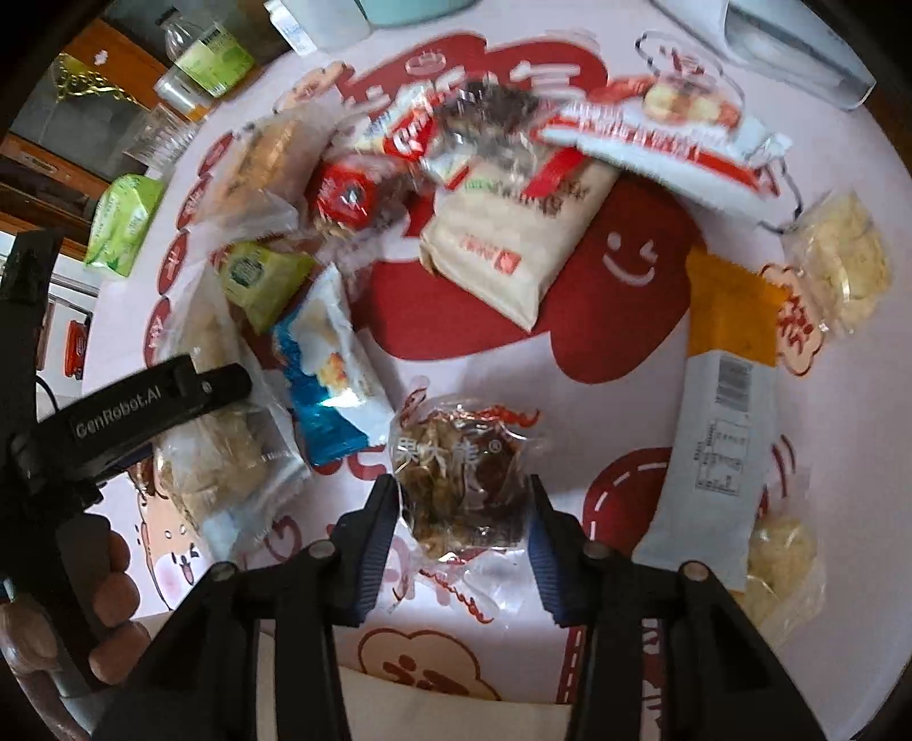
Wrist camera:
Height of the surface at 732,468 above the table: 3 cm
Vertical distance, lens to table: 14 cm
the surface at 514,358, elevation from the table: 0 cm
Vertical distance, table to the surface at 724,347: 2 cm
